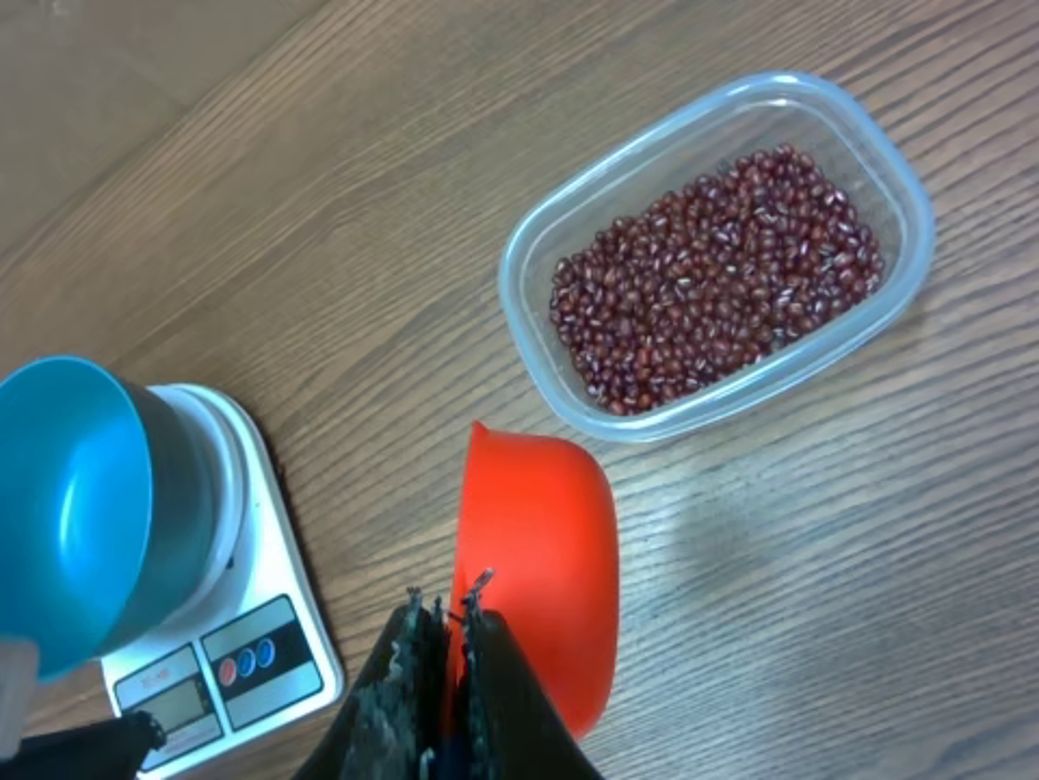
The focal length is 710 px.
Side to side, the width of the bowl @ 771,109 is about 15.8 centimeters.
